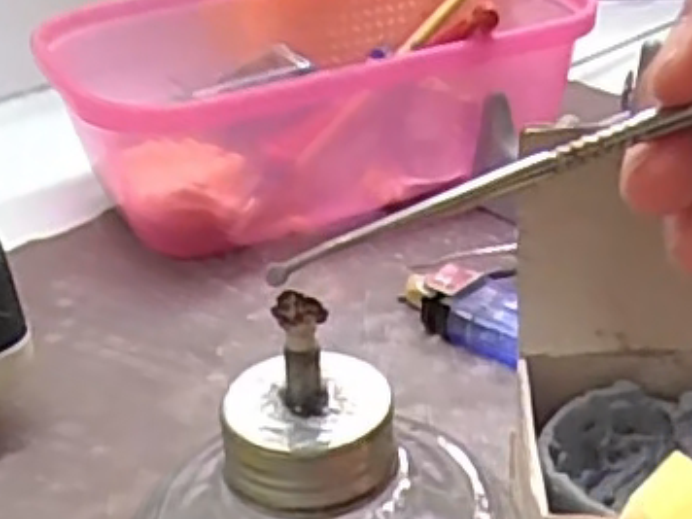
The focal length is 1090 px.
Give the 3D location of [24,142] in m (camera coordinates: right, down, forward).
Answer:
(-0.155, -0.056, 0.524)

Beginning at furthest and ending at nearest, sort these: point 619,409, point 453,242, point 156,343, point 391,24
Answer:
point 391,24 → point 453,242 → point 156,343 → point 619,409

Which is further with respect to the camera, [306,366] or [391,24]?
[391,24]

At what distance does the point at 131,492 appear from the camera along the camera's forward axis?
0.27 metres

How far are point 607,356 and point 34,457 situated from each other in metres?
0.15

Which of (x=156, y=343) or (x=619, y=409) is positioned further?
(x=156, y=343)

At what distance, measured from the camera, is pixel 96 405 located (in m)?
0.30

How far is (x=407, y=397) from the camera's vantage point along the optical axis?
29.4 centimetres

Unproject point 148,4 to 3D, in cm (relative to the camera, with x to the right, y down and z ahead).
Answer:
(-7.7, -9.9, 42.1)

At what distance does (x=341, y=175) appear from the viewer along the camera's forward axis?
39.5cm

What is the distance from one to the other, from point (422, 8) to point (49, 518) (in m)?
0.30

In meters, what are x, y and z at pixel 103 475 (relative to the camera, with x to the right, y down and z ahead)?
(-0.061, 0.054, 0.274)

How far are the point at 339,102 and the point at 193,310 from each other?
84mm

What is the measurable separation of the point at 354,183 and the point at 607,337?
0.553ft

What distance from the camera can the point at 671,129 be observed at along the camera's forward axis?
16.3 centimetres

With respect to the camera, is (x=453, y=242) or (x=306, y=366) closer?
(x=306, y=366)

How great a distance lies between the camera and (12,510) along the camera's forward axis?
264 mm

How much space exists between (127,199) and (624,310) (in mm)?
195

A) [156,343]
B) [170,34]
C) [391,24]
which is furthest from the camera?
[391,24]

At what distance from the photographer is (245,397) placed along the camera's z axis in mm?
182

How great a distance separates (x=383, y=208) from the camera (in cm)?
39.7

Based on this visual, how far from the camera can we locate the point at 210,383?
30.7cm
